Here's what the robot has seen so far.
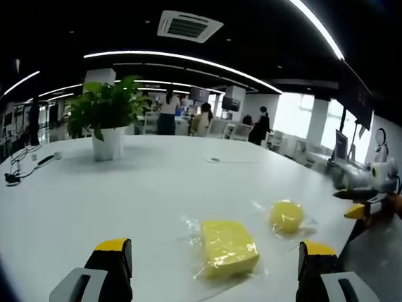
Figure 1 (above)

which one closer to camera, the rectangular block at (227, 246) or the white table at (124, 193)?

The rectangular block.

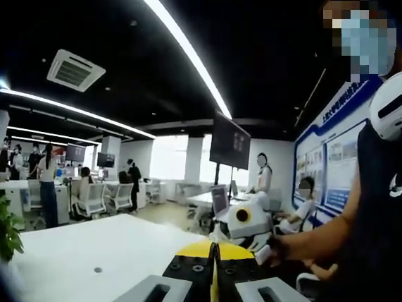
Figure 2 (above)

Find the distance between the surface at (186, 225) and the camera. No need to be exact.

Approximately 2.87 metres.

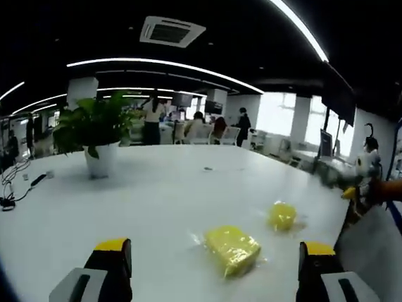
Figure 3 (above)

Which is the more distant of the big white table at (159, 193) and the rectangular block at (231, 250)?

The big white table.

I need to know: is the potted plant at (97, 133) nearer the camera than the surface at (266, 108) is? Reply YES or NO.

YES.

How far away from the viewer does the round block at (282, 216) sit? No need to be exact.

Approximately 0.29 metres.

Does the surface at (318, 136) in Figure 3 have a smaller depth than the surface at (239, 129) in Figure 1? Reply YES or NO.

NO.

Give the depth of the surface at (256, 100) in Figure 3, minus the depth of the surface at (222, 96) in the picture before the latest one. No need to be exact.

3.12 metres.

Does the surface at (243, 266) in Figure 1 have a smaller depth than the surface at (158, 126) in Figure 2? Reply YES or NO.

YES.

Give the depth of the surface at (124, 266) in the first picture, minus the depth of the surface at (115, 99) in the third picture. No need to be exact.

-0.38 metres.

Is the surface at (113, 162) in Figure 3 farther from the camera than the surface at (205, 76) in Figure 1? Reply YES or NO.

NO.

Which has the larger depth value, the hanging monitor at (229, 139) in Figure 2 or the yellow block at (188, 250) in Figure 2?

The hanging monitor.

